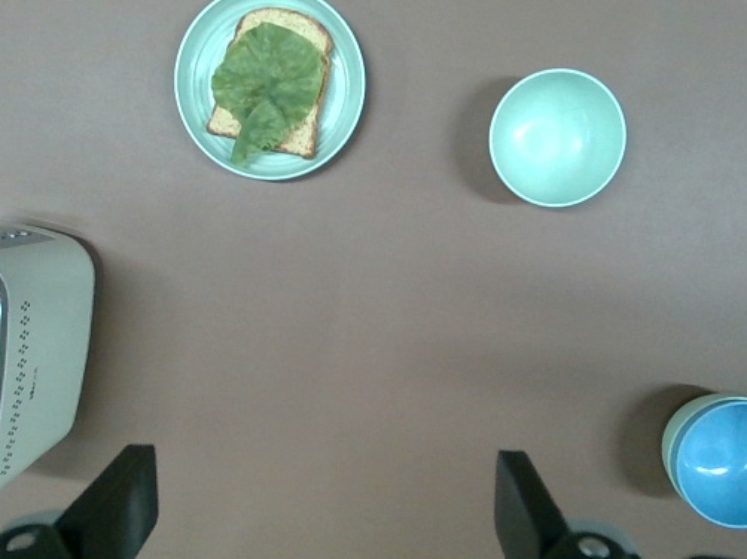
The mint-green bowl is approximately 5.2 inches in width.
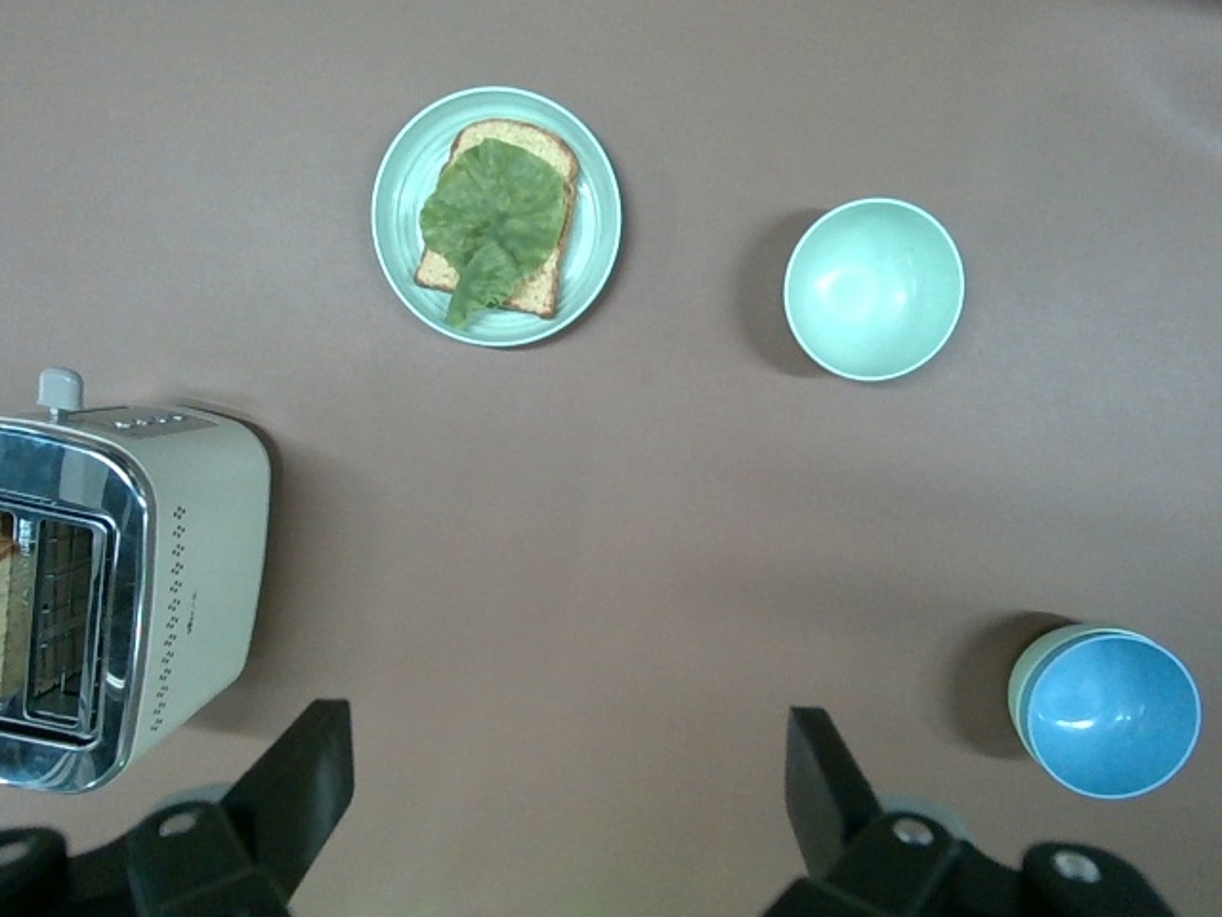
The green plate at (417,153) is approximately 7.8 inches in width.
